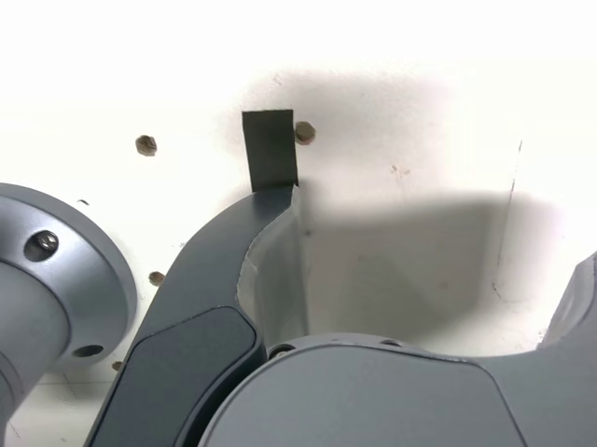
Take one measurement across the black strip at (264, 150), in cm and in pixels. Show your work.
Physical size ~ 2.0 cm
Edges: (246, 152), (295, 148)
Apparent size = sqrt((295 - 246)**2 + (152 - 148)**2) = 49 px
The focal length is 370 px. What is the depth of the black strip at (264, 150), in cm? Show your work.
Distance from the camera = focal length * physical size / apparent size = 370 * 2.0 / 49 = 15.1 cm
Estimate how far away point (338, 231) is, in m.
0.17
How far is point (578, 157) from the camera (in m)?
0.15
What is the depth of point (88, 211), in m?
0.16
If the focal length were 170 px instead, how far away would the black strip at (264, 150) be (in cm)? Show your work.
Distance from the camera = focal length * physical size / apparent size = 170 * 2.0 / 49 = 6.9 cm
